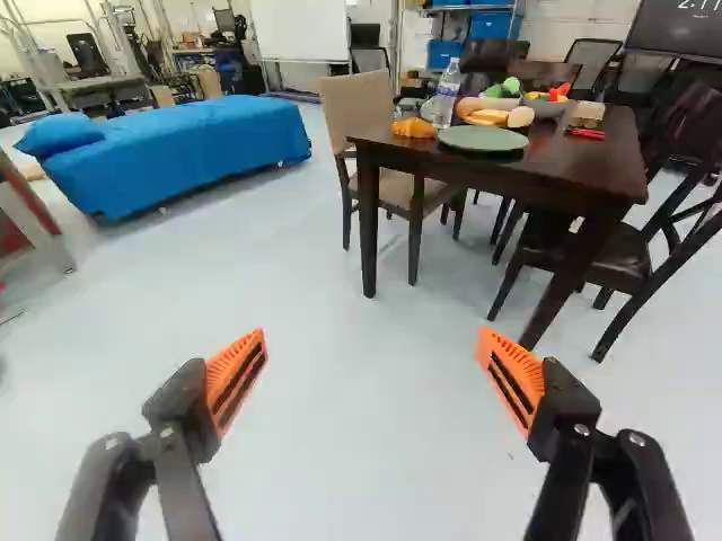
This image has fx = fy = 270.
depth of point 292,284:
1.38 m
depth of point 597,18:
3.00 m
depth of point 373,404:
0.94 m
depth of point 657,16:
2.29 m
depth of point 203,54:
5.15 m
